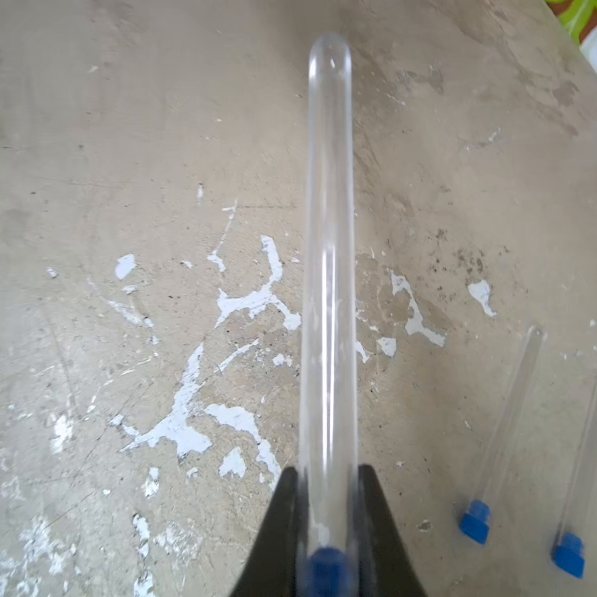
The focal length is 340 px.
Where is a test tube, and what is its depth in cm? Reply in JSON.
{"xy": [474, 525], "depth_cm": 21.2}
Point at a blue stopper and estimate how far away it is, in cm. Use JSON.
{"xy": [567, 552], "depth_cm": 22.1}
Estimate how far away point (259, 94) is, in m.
0.296
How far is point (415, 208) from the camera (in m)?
0.295
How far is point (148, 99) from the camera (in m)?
0.270
